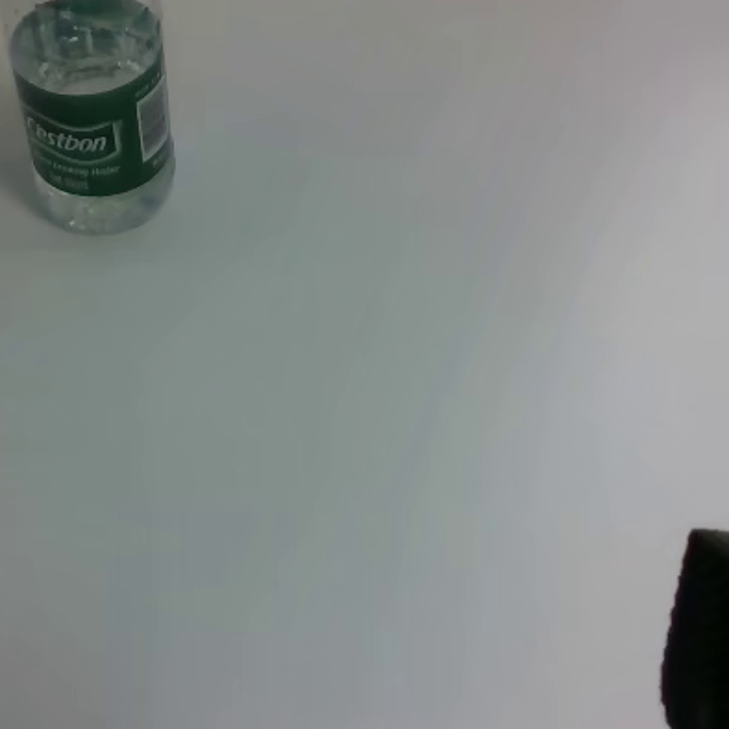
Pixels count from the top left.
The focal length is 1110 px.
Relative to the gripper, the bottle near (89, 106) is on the left.
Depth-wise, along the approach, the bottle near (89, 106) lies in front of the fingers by 321 mm.
